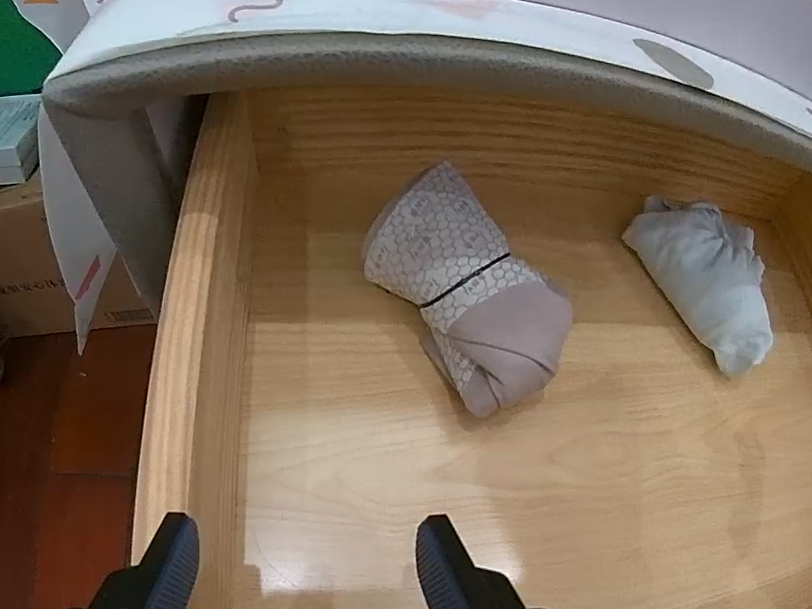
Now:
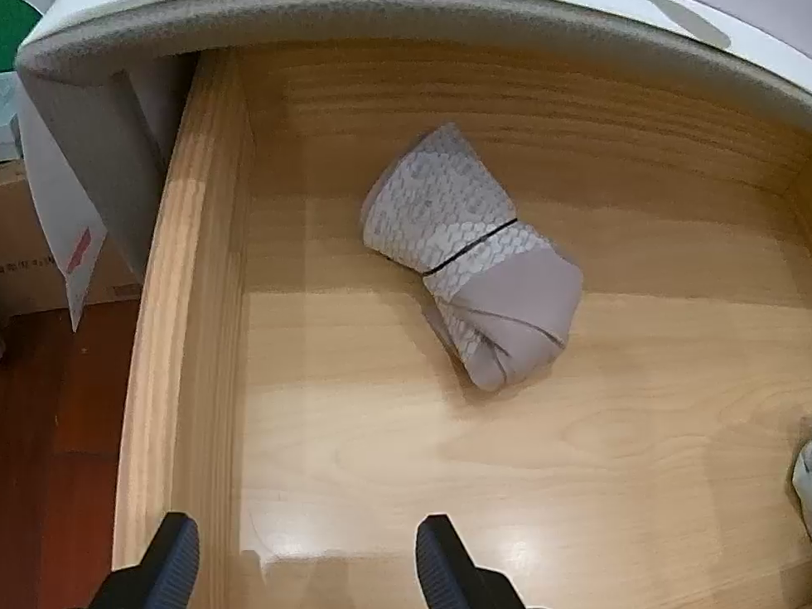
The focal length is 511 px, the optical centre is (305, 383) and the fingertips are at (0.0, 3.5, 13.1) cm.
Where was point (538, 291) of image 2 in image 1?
[530, 322]
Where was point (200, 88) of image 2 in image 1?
[211, 125]
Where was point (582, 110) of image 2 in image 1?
[573, 147]
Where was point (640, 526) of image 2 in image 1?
[626, 543]
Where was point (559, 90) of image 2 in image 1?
[552, 129]
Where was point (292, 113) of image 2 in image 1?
[295, 148]
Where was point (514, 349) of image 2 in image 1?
[507, 377]
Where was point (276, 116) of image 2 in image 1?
[279, 150]
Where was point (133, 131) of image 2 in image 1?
[149, 164]
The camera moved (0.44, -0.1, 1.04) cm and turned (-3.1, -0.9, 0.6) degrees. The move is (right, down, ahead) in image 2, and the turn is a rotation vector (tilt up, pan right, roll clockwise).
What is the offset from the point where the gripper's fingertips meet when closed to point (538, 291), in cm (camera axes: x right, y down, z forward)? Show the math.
Same point in image 1: (530, 322)
Lens distortion: too large to triangulate
Estimated depth ≈ 17.0 cm
Right of the camera ≈ 8.5 cm
Down from the camera ≈ -3.4 cm
From the fingertips = (right, down, depth) - fingertips = (8.5, -3.4, 17.0) - (0.0, 3.5, 13.1) = (8.5, -6.9, 3.9) cm
Between the fingers? no
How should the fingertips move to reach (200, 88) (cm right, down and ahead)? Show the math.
Same point in image 1: (211, 125)
Lens distortion: too large to triangulate
Estimated depth ≈ 17.7 cm
Right of the camera ≈ -4.3 cm
Down from the camera ≈ -11.9 cm
From the fingertips = (right, down, depth) - fingertips = (-4.3, -11.9, 17.7) - (0.0, 3.5, 13.1) = (-4.3, -15.4, 4.6) cm
Between the fingers? no
